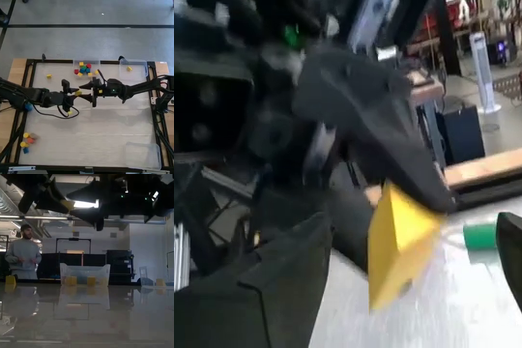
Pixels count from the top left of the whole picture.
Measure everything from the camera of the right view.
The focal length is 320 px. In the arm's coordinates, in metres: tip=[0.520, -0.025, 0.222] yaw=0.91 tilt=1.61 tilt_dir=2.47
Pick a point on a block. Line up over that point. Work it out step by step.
Block: pixel (400, 240)
Spot straight below the gripper: (416, 232)
Gap right in the picture ≈ -0.005 m
Gap up in the picture ≈ -0.003 m
Picture right, in the arm's axes = (cos(yaw), sin(yaw)) = (cos(0.91), sin(0.91)) = (0.614, 0.790)
Picture up, in the arm's axes = (-sin(yaw), cos(yaw)) = (-0.790, 0.614)
Move = gap right * picture right + gap up * picture up = -0.005 * (0.614, 0.790) + (-0.003) * (-0.790, 0.614) = (-0.001, -0.006) m
Target = tip + move = (0.520, -0.025) + (-0.001, -0.006) = (0.519, -0.031) m
Distance to move = sqrt((-0.001)^2 + (-0.006)^2) = 0.006 m
Lined up before moving (within 0.02 m)? 0.006 < 0.02, so yes
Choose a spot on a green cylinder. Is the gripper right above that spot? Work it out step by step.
Green cylinder: pixel (482, 235)
Spot straight below the gripper: (416, 232)
Gap right in the picture ≈ 0.071 m
Gap up in the picture ≈ 0.267 m
Picture right, in the arm's axes = (cos(yaw), sin(yaw)) = (cos(0.91), sin(0.91)) = (0.614, 0.790)
Picture up, in the arm's axes = (-sin(yaw), cos(yaw)) = (-0.790, 0.614)
Move = gap right * picture right + gap up * picture up = 0.071 * (0.614, 0.790) + 0.267 * (-0.790, 0.614) = (-0.167, 0.220) m
Target = tip + move = (0.520, -0.025) + (-0.167, 0.220) = (0.353, 0.195) m
Distance to move = sqrt((-0.167)^2 + 0.220^2) = 0.276 m
Lined up (within 0.02 m)? 0.276 >= 0.02, so no
